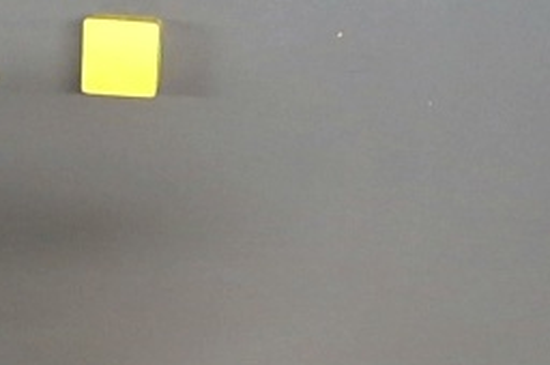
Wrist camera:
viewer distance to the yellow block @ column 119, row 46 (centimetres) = 54
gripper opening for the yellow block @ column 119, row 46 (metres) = 0.05
